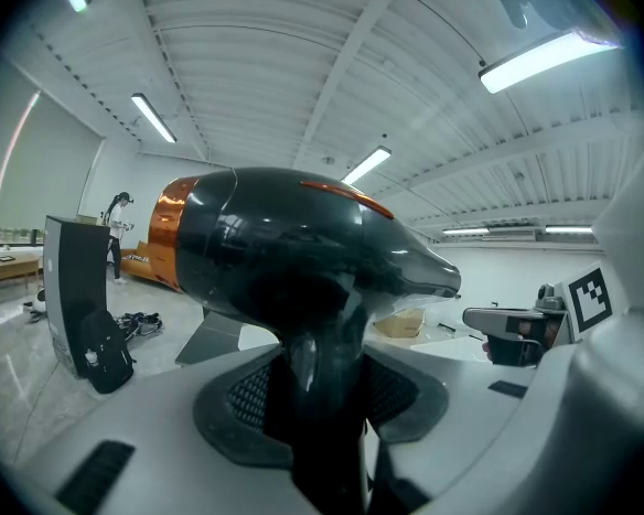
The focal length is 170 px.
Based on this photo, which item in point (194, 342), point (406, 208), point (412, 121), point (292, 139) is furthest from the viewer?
point (406, 208)

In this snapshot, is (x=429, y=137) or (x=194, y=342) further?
(x=429, y=137)

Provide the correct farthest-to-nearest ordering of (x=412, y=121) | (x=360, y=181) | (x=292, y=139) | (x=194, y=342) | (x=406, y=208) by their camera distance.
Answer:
(x=406, y=208) > (x=360, y=181) > (x=292, y=139) > (x=412, y=121) > (x=194, y=342)

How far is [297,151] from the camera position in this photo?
2508 mm

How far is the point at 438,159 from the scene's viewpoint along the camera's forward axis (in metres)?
1.901

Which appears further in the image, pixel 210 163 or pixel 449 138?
pixel 210 163

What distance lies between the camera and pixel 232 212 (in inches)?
2.57

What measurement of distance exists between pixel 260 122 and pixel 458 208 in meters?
4.055

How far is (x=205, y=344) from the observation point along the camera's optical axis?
481mm

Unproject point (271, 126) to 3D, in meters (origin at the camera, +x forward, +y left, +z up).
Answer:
(1.948, 0.686, 1.853)

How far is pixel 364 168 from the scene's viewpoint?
214.3cm

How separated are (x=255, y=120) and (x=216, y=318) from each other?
251.1cm

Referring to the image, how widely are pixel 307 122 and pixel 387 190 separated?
2090 mm

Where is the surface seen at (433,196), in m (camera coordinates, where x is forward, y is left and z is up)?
(2.904, -2.234, 1.223)

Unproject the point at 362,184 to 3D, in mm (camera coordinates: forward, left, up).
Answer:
(3256, -832, 1503)

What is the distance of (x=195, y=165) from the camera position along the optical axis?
266.2cm

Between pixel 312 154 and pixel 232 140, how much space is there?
142.6 centimetres

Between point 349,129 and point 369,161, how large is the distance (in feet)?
1.620

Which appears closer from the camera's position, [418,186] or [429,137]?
[429,137]

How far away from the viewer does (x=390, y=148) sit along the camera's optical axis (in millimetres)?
1992

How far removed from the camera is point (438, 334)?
3.553 metres

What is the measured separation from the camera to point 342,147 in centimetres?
220.9

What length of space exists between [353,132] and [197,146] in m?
2.564
